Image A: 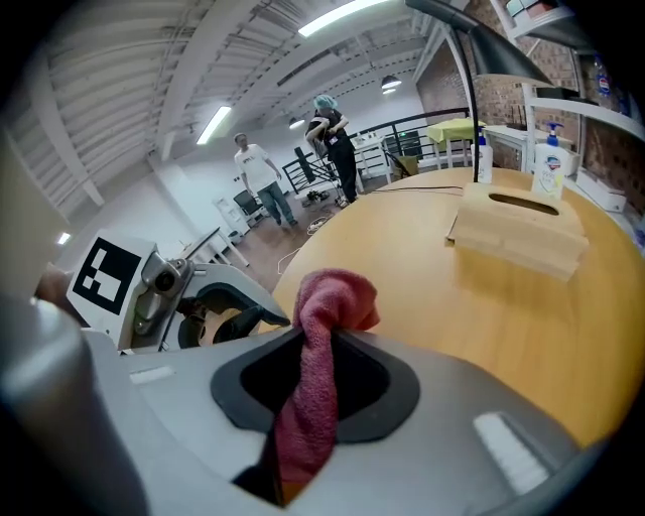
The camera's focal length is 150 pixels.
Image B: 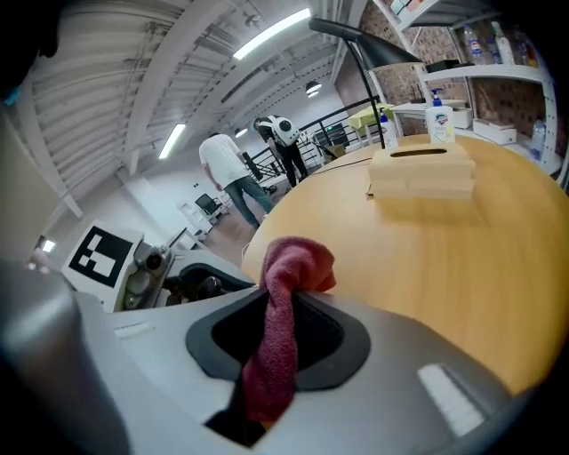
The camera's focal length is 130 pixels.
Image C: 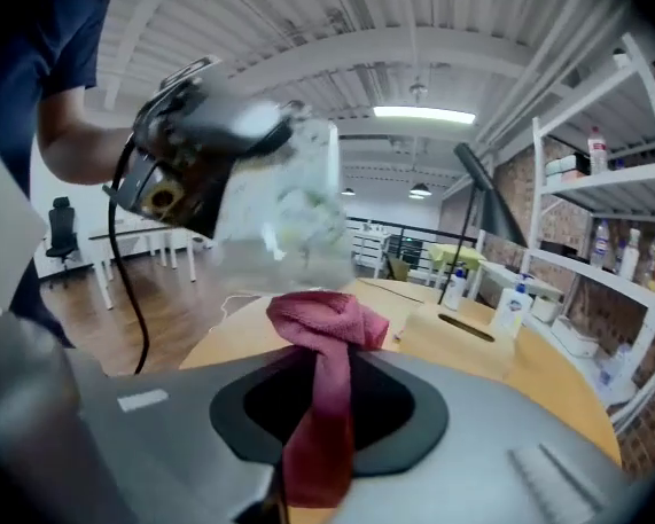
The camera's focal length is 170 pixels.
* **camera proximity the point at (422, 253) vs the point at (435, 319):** the point at (435, 319)
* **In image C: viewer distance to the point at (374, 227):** 113.3 inches
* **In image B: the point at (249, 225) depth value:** 101.0 inches
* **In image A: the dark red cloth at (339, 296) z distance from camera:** 4.0 inches
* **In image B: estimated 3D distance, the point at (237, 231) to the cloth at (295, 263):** 107.2 inches
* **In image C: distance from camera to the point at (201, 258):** 115.8 inches
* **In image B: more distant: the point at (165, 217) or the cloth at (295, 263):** the point at (165, 217)
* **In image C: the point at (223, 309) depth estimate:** 65.1 inches
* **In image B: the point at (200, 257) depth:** 5.9 inches
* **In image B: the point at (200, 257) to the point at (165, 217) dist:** 171.9 inches
